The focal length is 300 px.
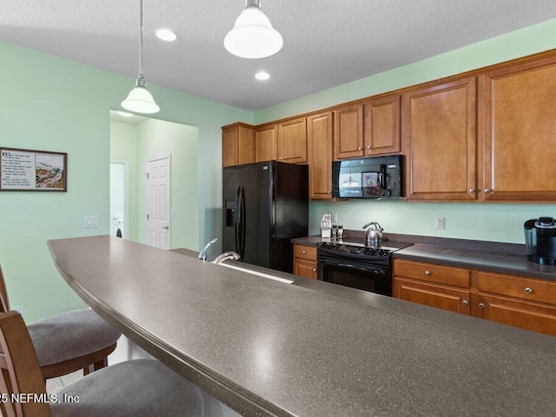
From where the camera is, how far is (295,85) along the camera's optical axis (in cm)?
360

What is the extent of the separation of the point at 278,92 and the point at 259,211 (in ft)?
5.08

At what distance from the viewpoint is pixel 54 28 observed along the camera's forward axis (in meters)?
2.44

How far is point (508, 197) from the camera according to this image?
231cm

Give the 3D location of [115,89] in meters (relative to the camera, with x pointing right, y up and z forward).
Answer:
(-1.73, 1.27, 3.27)

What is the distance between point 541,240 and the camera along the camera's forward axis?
7.07 feet

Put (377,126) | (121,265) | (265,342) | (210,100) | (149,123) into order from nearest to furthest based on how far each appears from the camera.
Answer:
(265,342), (121,265), (377,126), (210,100), (149,123)

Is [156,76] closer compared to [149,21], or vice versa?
[149,21]

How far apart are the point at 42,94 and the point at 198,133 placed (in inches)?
65.0

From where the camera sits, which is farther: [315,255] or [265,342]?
[315,255]

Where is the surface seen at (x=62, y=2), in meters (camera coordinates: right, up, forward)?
(-1.48, 1.41, 2.10)

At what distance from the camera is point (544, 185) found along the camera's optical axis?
7.03 feet

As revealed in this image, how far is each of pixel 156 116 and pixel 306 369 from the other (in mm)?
3710

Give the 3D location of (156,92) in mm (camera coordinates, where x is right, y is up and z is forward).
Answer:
(-1421, 1366, 3590)

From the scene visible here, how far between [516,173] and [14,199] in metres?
4.13

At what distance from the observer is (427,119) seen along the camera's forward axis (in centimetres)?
272

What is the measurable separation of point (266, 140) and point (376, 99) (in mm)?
1584

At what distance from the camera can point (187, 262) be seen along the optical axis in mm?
1337

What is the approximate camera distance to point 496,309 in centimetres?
207

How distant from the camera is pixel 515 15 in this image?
87.8 inches

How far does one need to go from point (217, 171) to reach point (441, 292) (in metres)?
3.09

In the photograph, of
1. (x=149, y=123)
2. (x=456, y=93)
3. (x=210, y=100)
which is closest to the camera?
(x=456, y=93)
